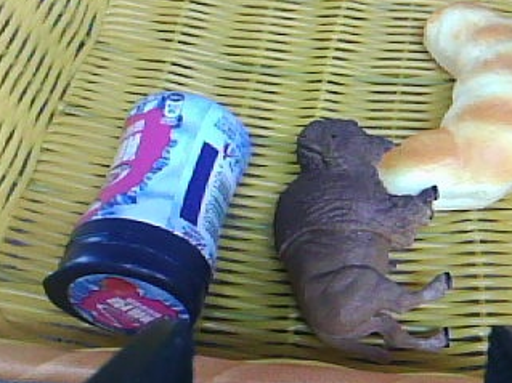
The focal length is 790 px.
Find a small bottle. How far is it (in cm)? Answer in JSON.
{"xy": [140, 255], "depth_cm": 24.4}
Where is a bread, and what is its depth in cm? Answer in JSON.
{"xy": [503, 127], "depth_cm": 30.4}
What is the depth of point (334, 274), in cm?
27.3
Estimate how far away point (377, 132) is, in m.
0.343
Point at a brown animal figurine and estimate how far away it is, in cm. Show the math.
Pixel: (339, 223)
Opposite edges: (340, 120), (379, 360)
Span in pixels = √((379 - 340)² + (360 - 120)²) = 243 px
Physical span ≈ 9.1 cm
Distance = focal length · physical span / span in pixels = 790 · 9.1 / 243 = 29.6 cm
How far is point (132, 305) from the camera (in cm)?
25.6
